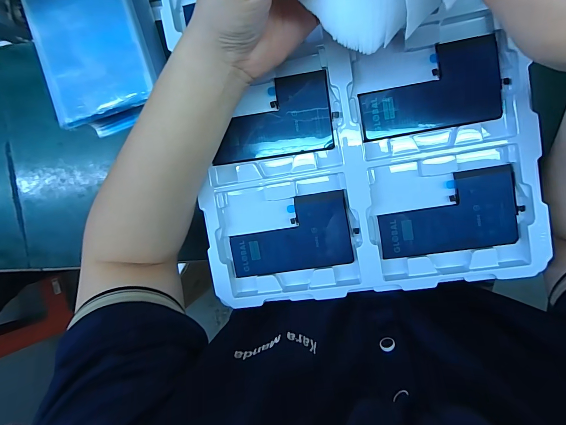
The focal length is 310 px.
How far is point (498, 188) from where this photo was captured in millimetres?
242

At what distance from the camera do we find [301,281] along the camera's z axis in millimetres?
285

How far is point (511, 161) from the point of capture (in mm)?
235

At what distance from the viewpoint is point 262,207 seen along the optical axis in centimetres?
28.1

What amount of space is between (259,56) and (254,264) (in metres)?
0.174

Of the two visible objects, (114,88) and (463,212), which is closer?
(463,212)

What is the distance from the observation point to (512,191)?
0.787ft

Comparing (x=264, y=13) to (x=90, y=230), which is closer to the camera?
(x=264, y=13)

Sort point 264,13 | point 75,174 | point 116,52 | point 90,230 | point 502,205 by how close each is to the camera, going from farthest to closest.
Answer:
point 75,174 > point 116,52 > point 90,230 > point 502,205 > point 264,13

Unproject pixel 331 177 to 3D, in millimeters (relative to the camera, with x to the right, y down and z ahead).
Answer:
(42, -30, 264)

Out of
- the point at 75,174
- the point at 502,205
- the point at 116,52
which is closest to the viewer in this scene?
the point at 502,205

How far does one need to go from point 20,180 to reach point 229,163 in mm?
334

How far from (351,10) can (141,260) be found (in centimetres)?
25.4

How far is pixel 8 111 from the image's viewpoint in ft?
1.377

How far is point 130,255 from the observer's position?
27.6 cm

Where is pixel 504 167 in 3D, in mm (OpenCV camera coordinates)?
(178, -36, 237)

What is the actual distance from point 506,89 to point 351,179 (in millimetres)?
139

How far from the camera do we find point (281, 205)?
0.275m

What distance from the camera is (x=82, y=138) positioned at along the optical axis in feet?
1.331

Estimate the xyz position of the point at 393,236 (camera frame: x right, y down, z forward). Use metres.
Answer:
(0.095, 0.020, 0.262)

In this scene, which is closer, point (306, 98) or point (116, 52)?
point (306, 98)

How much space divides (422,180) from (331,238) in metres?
0.091

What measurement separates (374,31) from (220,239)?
21.0 cm
